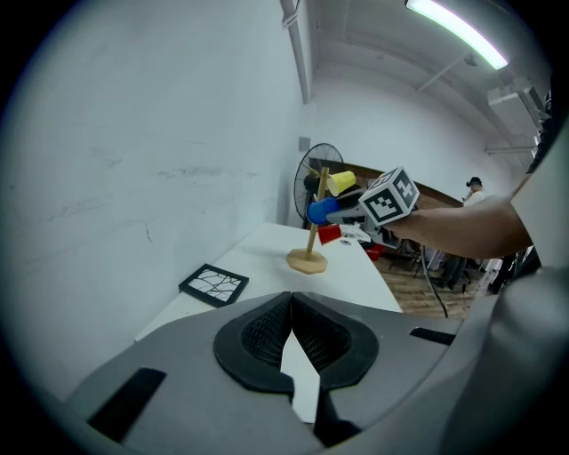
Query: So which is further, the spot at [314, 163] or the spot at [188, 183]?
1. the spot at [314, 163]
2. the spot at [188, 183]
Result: 1
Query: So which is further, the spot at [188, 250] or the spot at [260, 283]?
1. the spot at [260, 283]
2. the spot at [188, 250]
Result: 1
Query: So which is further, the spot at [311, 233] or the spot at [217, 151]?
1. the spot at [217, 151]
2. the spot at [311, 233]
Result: 2
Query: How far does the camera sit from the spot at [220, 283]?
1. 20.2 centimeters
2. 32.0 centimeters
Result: 2
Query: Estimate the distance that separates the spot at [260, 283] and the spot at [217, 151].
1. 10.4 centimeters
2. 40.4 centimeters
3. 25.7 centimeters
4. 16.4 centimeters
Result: 2
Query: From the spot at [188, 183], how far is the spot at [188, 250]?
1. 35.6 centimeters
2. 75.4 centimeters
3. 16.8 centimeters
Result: 3
